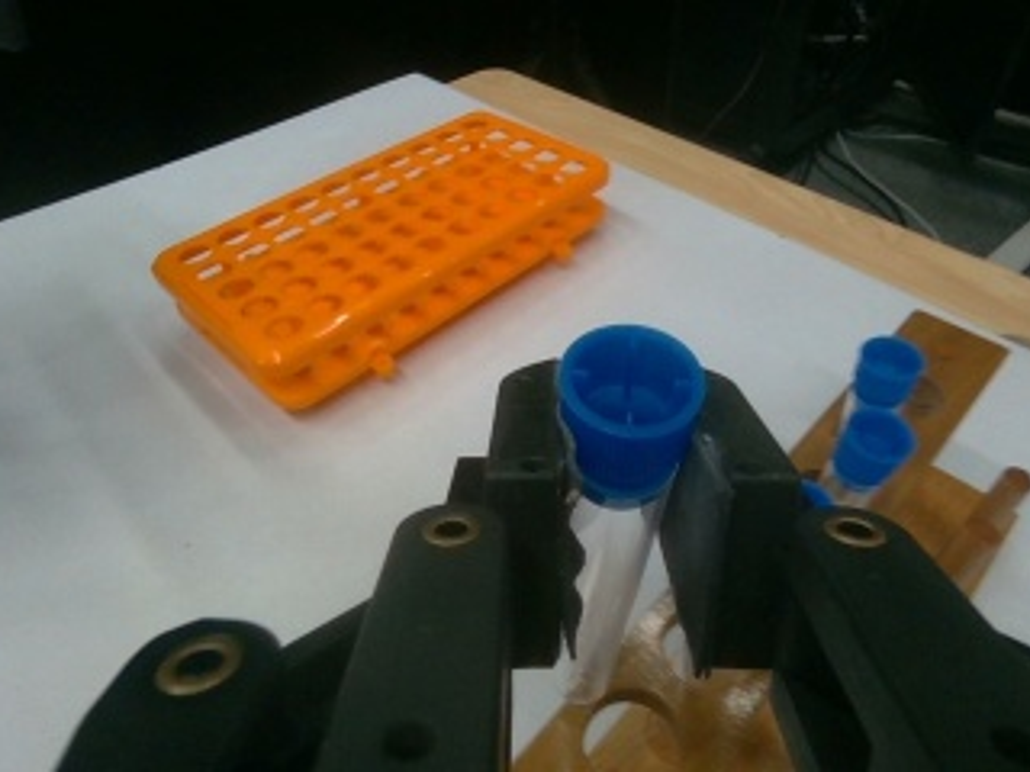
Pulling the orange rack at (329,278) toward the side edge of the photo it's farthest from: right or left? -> Right.
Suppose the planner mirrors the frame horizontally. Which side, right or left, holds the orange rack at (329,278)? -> Right.
